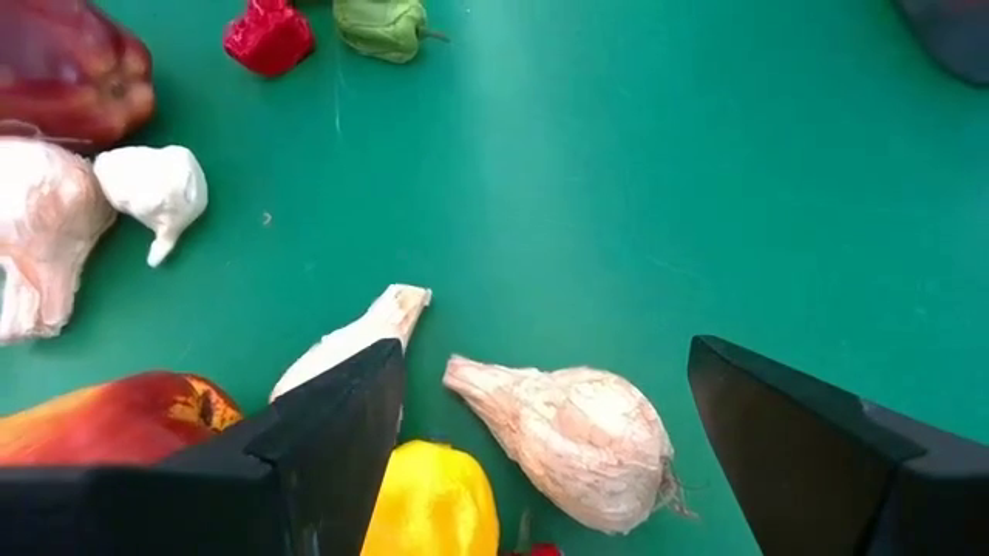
To widen the gripper's gap from the small yellow fruit at column 430, row 498, is a move to the left or to the right needed? right
From the garlic bulb at column 575, row 433, is the gripper toward the left or right edge of the image? left
Avoiding the small yellow fruit at column 430, row 498: gripper up or down in frame? up
For the gripper to reach the garlic bulb at column 575, row 433, is the correct image-space direction down or up? down
